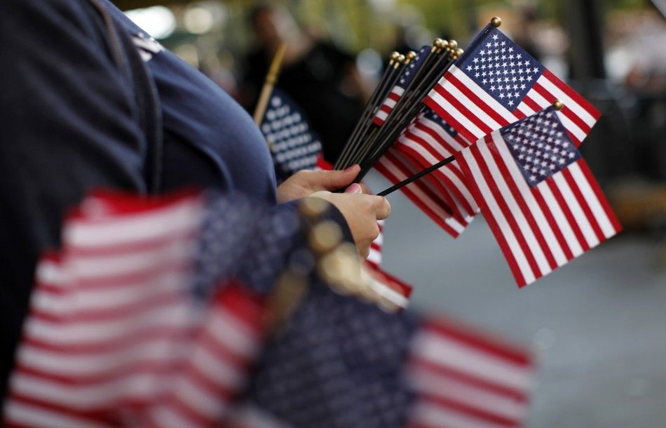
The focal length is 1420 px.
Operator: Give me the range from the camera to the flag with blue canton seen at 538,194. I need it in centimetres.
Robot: 114.8 centimetres
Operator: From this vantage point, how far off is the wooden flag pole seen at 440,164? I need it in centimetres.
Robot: 115.2 centimetres
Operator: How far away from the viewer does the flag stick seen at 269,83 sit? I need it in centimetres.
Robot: 143.8 centimetres
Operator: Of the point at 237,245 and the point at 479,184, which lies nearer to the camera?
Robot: the point at 237,245
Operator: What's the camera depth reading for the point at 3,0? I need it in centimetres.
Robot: 88.3 centimetres
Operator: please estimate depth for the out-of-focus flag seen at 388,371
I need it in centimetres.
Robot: 81.7 centimetres
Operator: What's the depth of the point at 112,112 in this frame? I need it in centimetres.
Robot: 88.0 centimetres
